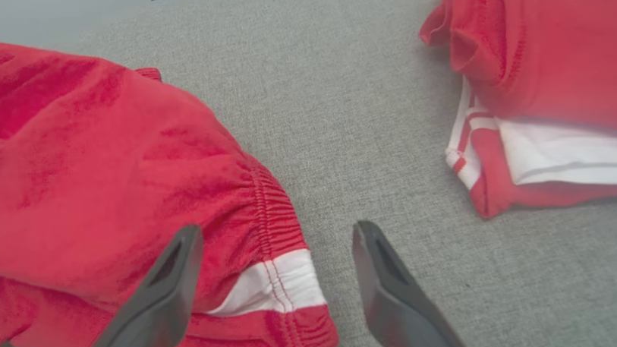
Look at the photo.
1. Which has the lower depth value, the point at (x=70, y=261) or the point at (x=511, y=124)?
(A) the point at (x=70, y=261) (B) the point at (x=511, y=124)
A
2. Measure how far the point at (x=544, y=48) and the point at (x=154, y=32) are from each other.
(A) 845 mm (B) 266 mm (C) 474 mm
B
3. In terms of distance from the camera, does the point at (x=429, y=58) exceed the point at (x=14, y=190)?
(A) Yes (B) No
A
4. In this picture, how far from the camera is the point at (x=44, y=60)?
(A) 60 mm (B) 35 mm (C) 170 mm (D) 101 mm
C
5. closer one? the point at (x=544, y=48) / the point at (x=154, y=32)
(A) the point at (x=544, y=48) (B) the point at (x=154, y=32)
A
